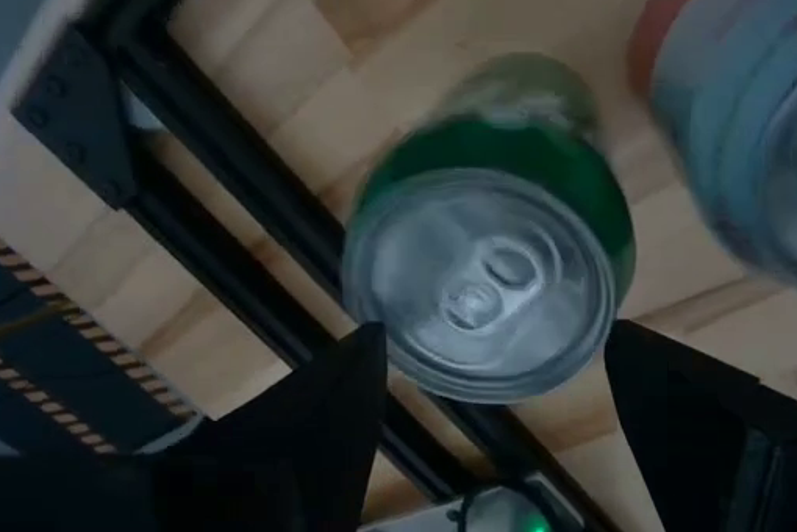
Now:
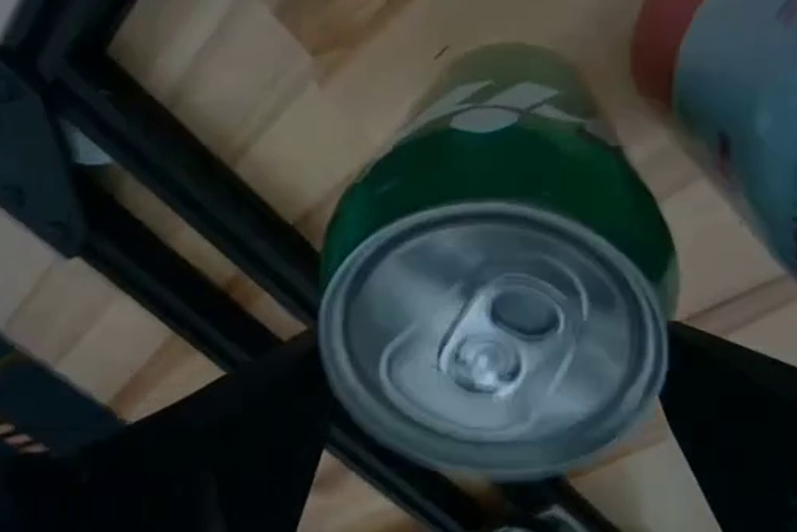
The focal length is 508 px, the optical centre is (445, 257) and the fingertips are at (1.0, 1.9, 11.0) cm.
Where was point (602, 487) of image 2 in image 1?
[581, 461]
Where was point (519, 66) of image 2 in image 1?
[534, 73]
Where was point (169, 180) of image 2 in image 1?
[211, 146]
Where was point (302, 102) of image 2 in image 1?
[333, 84]
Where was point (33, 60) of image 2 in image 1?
[105, 32]
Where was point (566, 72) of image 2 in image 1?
[572, 81]
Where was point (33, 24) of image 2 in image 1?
[110, 0]
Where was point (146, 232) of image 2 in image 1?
[185, 193]
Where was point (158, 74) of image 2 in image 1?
[207, 51]
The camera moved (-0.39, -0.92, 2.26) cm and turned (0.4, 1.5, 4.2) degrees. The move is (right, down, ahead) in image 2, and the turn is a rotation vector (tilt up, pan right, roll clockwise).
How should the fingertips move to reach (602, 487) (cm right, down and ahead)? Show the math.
Same point in image 1: (581, 461)
Lens distortion: small
Without the rotation = (581, 461) rotated by (-0.4, -1.5, -4.2) degrees = (582, 454)
Disparity in y = 454 - 487 = -33 px
Pixels from centre = 454 - 257 = 197 px
Depth = (focal length * move down - pixels from centre * move ahead) / disparity = (508 * (-0.92) - 197 * 2.26) / (-33) = (-467.36 - 445.22) / (-33) = -912.58 / (-33) = 27.7 cm
Right of the camera = (x - centre x) * depth / focal length = (602 - 445) * 27.7 / 508 = 8.6 cm
Down from the camera = (y - centre y) * depth / focal length = (487 - 257) * 27.7 / 508 = 12.5 cm
Offset = (right, down, depth) - fingertips = (8.6, 12.5, 27.7) - (1.0, 1.9, 11.0) = (7.6, 10.6, 16.7) cm
Would the fingertips close on that exact spot? no
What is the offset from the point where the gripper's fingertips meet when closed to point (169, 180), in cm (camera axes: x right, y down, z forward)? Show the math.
Same point in image 1: (211, 146)
Lens distortion: small
Without the rotation = (211, 146) rotated by (-0.4, -1.5, -4.2) degrees = (188, 166)
Disparity in x = 188 - 169 = 19 px
Pixels from centre = 188 - 445 = -257 px
Depth = (focal length * move right - pixels from centre * move ahead) / disparity = (508 * (-0.39) - (-257) * 2.26) / 19 = (-198.12 - (-580.82)) / 19 = 382.7 / 19 = 20.1 cm
Right of the camera = (x - centre x) * depth / focal length = (169 - 445) * 20.1 / 508 = -10.9 cm
Down from the camera = (y - centre y) * depth / focal length = (180 - 257) * 20.1 / 508 = -3.0 cm
Offset = (right, down, depth) - fingertips = (-10.9, -3.0, 20.1) - (1.0, 1.9, 11.0) = (-11.9, -4.9, 9.1) cm
Would the fingertips close on that exact spot? no
